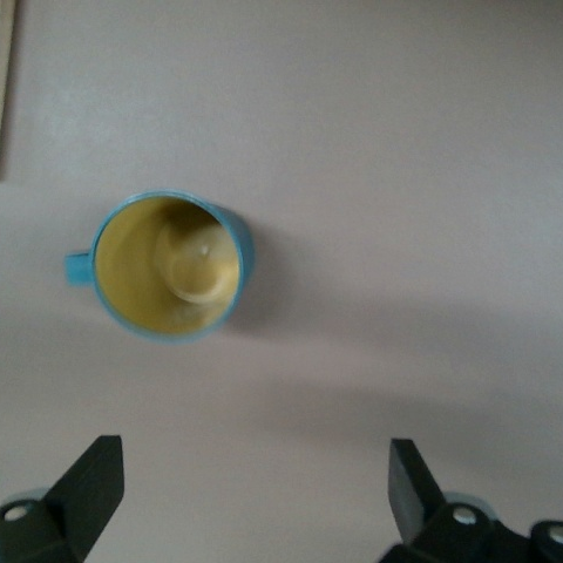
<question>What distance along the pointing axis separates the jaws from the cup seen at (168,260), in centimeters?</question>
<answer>18.0 centimeters</answer>
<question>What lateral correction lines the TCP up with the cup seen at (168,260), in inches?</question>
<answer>3.1 inches to the left</answer>
